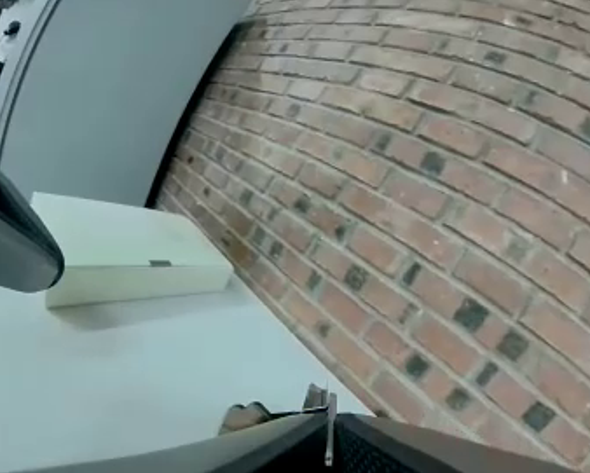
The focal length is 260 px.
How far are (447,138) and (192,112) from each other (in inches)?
35.79

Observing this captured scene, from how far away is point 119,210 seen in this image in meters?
0.489

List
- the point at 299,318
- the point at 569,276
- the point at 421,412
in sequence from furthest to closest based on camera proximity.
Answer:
the point at 299,318, the point at 421,412, the point at 569,276

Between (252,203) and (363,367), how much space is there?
0.453 metres

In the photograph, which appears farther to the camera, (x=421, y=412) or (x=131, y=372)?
(x=421, y=412)

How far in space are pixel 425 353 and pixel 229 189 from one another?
0.616m

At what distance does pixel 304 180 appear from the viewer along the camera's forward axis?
56.5cm

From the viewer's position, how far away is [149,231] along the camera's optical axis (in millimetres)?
475

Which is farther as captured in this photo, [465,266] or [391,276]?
[391,276]

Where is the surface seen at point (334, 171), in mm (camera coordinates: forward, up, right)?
(521, 129, 75)

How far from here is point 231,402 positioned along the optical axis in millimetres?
293

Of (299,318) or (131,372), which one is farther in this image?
(299,318)

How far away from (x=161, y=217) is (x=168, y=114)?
463 mm

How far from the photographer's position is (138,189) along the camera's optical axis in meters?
0.883

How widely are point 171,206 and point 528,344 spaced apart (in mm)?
1048

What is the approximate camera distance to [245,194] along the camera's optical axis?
0.681m

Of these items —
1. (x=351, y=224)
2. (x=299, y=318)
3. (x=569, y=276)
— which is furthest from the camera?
(x=299, y=318)

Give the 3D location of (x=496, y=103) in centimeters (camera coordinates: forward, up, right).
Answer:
(34.6, 23.5, 31.8)

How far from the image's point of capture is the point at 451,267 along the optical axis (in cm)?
35.3

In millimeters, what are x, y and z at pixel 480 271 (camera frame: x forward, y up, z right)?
(325, -44, 271)

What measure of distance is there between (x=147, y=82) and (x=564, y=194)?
1.030 m

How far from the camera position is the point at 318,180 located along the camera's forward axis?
0.542 m

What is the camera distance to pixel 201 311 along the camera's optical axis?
440 millimetres
